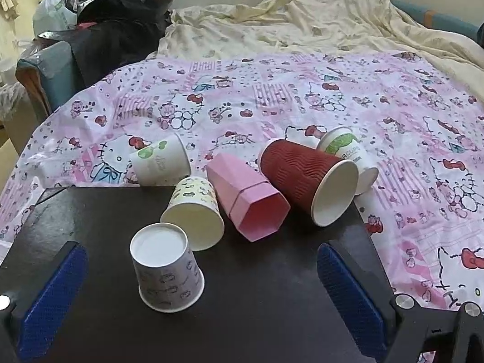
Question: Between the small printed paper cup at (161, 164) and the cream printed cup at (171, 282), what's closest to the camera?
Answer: Between the cream printed cup at (171, 282) and the small printed paper cup at (161, 164), the nearer to the camera turns out to be the cream printed cup.

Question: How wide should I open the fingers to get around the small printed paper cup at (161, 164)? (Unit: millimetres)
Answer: Width-wise, the small printed paper cup at (161, 164) comes in at 80 millimetres.

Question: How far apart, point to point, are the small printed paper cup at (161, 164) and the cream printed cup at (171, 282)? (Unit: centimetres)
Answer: The real-world distance between the small printed paper cup at (161, 164) and the cream printed cup at (171, 282) is approximately 20.4 centimetres.

